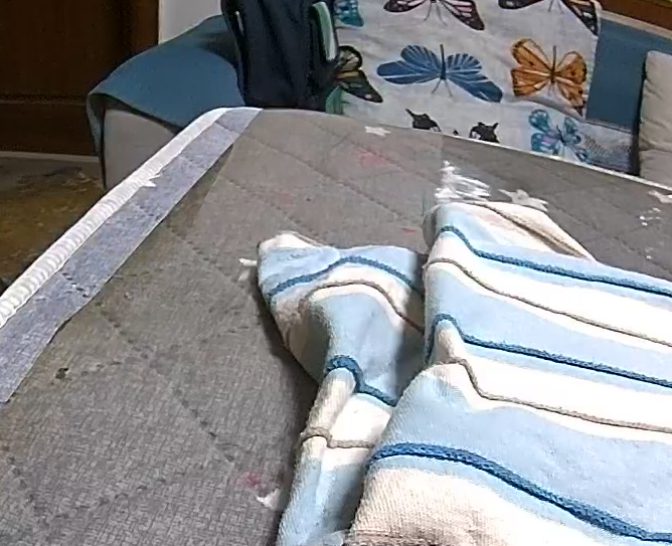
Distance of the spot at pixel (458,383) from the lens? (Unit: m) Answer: 0.187
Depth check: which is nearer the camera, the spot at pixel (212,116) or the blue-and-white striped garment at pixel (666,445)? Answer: blue-and-white striped garment at pixel (666,445)
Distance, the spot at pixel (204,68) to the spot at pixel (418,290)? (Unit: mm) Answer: 1075
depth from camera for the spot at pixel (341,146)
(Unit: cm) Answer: 47.4
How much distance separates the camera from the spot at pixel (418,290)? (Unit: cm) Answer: 26.5
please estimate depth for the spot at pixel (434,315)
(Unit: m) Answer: 0.218
